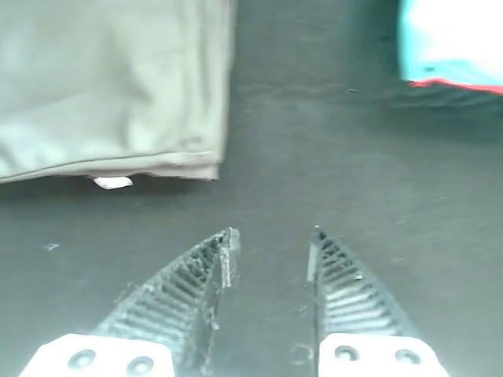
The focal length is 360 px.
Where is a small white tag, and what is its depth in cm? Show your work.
Pixel: (105, 182)
Edges: (97, 184), (132, 182)
Apparent size = sqrt((132 - 97)^2 + (184 - 182)^2) = 35 px
Physical size: about 2.4 cm
Distance from the camera = focal length * physical size / apparent size = 360 * 2.4 / 35 = 24.7 cm
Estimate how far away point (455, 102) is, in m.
0.215
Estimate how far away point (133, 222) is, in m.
0.238
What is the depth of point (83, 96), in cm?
22.2
